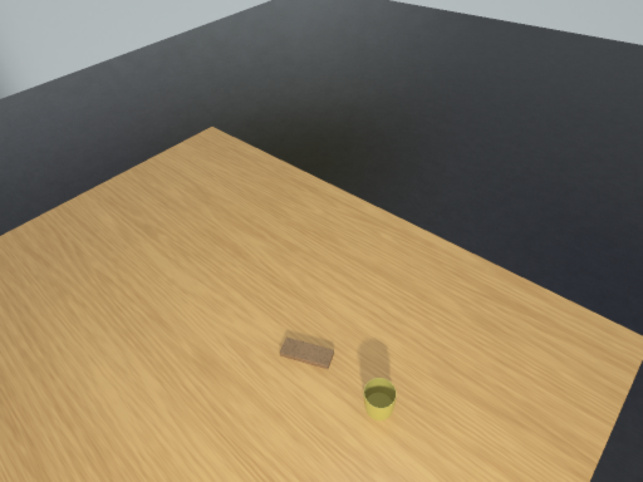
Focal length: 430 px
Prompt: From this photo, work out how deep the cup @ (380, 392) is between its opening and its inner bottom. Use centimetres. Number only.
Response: 4.4

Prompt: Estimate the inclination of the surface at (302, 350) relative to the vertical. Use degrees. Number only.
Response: 89

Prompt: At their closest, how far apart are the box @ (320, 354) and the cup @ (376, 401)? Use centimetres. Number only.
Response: 8.7

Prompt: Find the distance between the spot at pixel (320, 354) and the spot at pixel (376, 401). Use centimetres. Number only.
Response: 12.9

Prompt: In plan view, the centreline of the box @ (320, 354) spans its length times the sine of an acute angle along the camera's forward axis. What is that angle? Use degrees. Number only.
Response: 19

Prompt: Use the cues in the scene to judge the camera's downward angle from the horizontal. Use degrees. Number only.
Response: 44

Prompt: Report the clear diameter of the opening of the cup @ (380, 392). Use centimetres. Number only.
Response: 5.0

